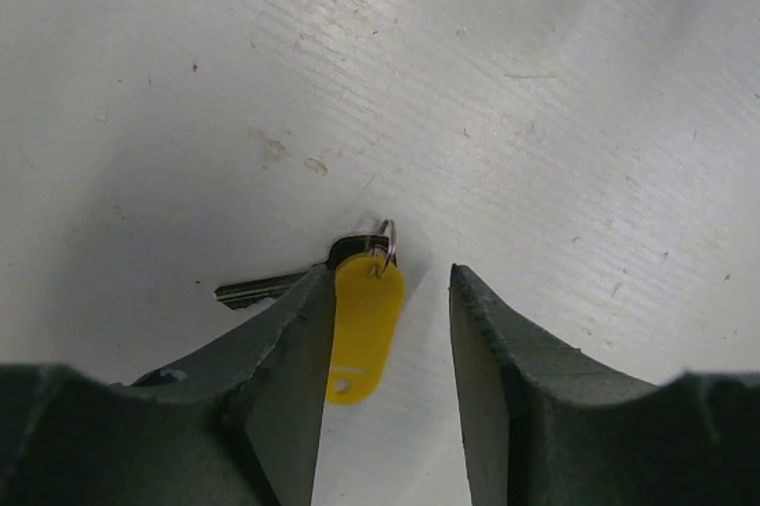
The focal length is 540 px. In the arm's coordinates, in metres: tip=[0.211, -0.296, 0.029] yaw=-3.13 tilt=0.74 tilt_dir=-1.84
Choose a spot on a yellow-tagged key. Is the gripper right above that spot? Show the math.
Yellow-tagged key: at (371, 286)
Where the gripper would land: (387, 266)
Error right in the picture ≈ -0.004 m
Error up in the picture ≈ -0.006 m
Picture right, in the arm's axes = (cos(yaw), sin(yaw)) = (cos(-3.13), sin(-3.13)) = (-1.000, -0.012)
Picture up, in the arm's axes = (-sin(yaw), cos(yaw)) = (0.012, -1.000)
Move = error right × picture right + error up × picture up = -0.004 × (-1.000, -0.012) + (-0.006) × (0.012, -1.000) = (0.004, 0.006) m
Target = tip + move = (0.211, -0.296) + (0.004, 0.006) = (0.215, -0.290) m
Length of the move = √(0.004² + 0.006²) = 0.007 m
Lined up (within 0.02 m)? 0.007 < 0.02, so yes
